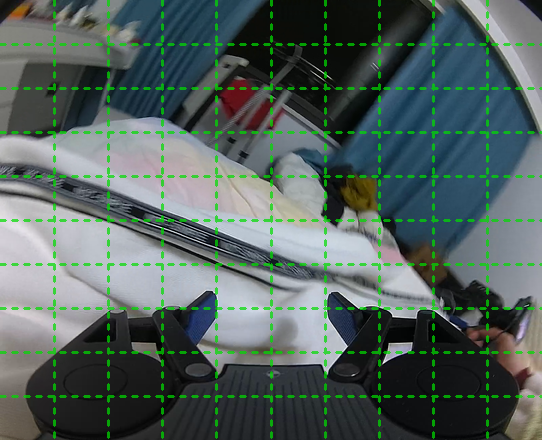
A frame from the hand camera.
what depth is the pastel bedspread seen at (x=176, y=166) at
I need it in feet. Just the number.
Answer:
1.1
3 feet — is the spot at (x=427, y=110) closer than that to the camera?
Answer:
no
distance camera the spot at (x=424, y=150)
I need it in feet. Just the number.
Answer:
5.1
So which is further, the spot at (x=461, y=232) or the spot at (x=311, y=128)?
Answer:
spot at (x=461, y=232)
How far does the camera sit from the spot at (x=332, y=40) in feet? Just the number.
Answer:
4.4
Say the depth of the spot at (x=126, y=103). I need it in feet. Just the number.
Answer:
4.3
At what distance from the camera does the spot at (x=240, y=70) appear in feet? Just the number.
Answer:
3.1
